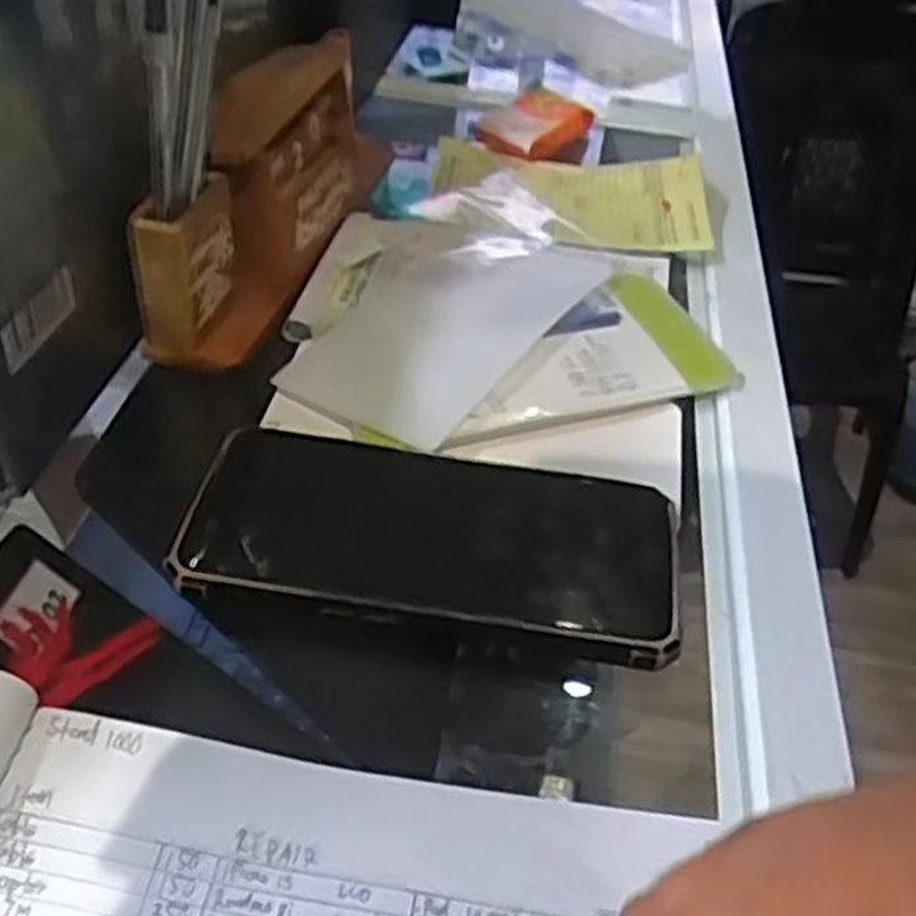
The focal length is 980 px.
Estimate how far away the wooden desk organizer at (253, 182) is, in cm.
46.9
